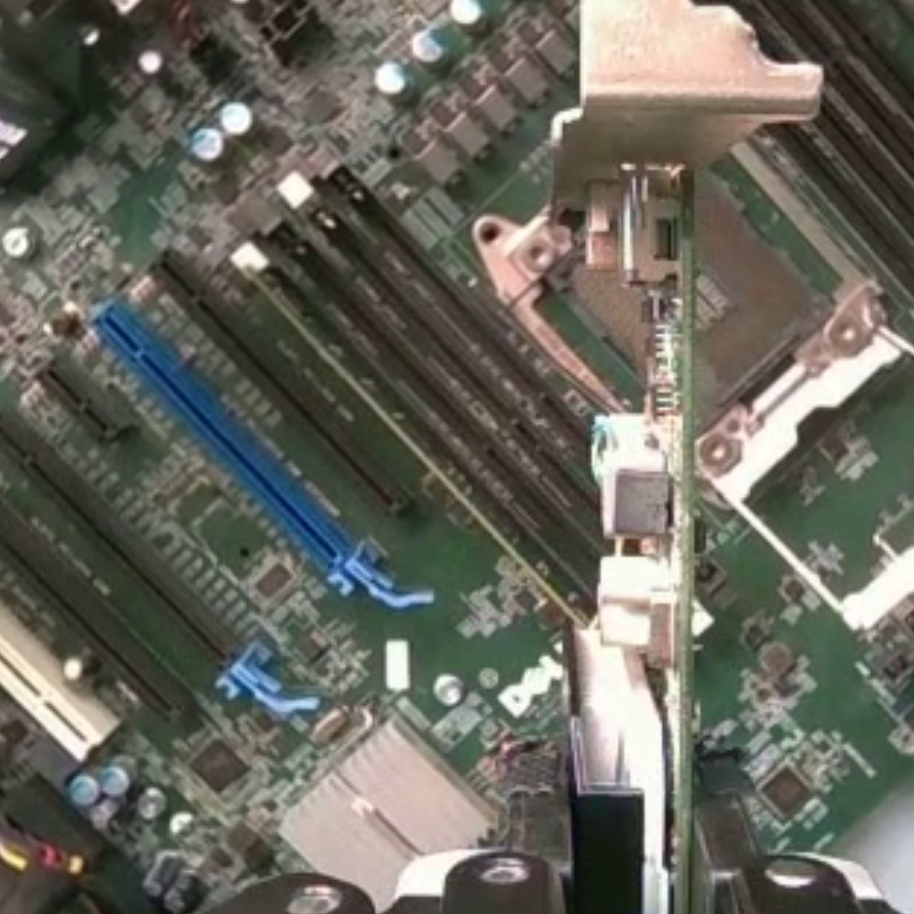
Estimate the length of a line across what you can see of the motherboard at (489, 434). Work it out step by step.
Physical size ≈ 29.5 cm
Edges: (91, 28), (862, 814)
Size in the image = √((862 − 91)² + (814 − 28)²) = 1101 px
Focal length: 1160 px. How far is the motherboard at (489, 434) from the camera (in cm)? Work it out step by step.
Distance = focal length × physical size ÷ size in the image = 1160 × 29.5 ÷ 1101 = 31.1 cm
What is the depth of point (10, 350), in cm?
30.4
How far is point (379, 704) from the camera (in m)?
0.316
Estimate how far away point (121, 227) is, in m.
0.302
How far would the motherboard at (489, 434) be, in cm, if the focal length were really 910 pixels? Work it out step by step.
Distance = focal length × physical size ÷ size in the image = 910 × 29.5 ÷ 1101 = 24.4 cm
